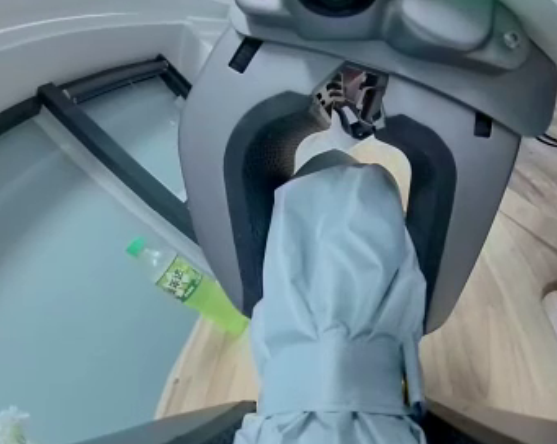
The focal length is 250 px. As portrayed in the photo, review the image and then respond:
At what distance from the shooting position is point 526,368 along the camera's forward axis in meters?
0.103

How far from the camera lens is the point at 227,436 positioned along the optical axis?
6.8 centimetres

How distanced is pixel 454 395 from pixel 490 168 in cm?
18.4

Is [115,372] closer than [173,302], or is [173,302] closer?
[115,372]

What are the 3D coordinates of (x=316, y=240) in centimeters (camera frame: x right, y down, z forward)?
(1.6, 0.8, 10.2)

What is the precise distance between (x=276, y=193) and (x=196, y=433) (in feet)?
0.310

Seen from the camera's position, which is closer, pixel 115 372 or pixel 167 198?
pixel 115 372

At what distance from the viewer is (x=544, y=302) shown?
12.4 centimetres

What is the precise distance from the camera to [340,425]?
0.058 meters

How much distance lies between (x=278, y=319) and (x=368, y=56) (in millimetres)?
99

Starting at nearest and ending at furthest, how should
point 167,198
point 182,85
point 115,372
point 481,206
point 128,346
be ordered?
point 481,206
point 115,372
point 128,346
point 167,198
point 182,85

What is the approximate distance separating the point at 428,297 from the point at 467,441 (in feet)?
0.192

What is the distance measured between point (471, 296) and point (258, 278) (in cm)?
21.2

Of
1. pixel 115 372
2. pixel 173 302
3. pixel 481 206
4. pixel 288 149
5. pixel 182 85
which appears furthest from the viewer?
pixel 182 85

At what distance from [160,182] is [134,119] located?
16.09 inches

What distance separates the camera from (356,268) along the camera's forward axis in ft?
0.302

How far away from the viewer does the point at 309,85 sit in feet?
0.255

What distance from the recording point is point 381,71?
7.0cm

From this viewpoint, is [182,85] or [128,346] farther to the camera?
[182,85]

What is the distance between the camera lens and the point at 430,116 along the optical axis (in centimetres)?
6.9

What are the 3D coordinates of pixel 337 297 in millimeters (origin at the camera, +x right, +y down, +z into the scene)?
(22, 29, 89)

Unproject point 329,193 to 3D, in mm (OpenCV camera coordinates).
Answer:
(22, -13, 109)

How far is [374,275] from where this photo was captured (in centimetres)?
8.9
